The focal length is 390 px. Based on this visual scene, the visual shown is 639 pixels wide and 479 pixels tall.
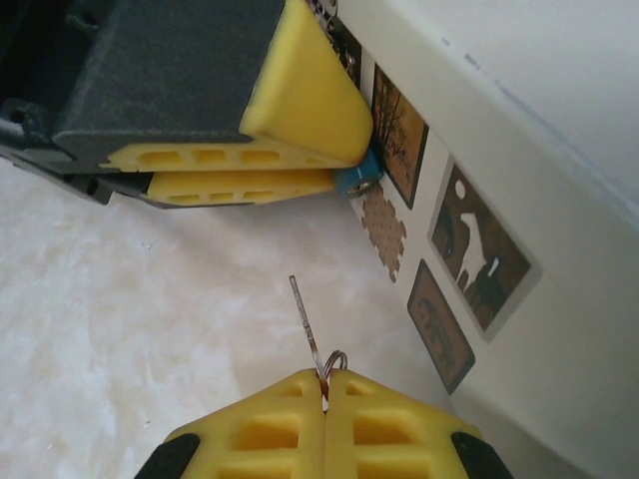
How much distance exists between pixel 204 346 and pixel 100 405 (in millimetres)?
51

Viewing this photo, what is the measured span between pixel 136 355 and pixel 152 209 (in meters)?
0.090

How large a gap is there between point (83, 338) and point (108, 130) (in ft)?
0.513

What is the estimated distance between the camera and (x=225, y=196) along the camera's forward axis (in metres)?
0.132

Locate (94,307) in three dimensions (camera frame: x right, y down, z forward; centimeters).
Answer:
(-11.6, 3.3, 20.1)

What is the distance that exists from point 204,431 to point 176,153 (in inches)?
2.33

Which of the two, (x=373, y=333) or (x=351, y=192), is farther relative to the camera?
(x=373, y=333)

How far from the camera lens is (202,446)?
0.061 metres

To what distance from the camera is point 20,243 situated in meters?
0.241

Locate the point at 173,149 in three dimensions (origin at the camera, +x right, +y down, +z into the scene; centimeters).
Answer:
(-3.1, -2.0, 8.3)

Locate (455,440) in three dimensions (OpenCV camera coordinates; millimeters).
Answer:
(21, 31, 61)

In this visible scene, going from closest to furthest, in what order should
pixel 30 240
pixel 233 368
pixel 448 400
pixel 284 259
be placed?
pixel 448 400
pixel 233 368
pixel 284 259
pixel 30 240

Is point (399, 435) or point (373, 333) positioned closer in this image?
point (399, 435)

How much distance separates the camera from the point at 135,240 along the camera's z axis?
0.220 metres

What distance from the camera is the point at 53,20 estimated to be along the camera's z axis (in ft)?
0.273

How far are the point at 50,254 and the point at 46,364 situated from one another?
0.237 ft

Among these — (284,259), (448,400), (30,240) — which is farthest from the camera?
(30,240)

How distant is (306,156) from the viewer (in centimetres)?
9.5

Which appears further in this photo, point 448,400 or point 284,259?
point 284,259

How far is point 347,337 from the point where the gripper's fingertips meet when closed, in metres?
0.069

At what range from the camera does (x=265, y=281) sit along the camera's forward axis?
0.608ft

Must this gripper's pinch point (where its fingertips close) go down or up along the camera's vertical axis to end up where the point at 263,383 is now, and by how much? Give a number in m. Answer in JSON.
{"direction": "down", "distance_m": 0.022}

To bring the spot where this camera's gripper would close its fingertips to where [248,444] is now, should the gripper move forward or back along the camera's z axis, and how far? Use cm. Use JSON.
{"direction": "back", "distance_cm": 2.1}

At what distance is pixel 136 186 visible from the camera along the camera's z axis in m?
0.118

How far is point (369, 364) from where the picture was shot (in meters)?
0.154

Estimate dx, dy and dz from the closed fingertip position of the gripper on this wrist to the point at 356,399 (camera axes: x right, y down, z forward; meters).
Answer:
(0.007, -0.005, -0.018)

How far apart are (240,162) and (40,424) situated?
163 mm
